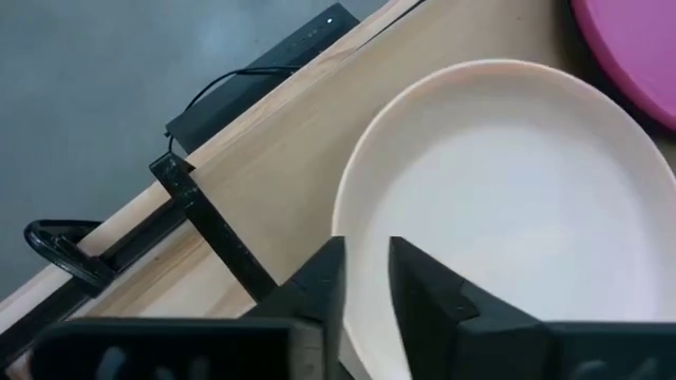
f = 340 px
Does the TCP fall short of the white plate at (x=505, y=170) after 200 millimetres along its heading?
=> no
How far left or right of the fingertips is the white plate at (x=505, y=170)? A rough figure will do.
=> right: 0.08 metres
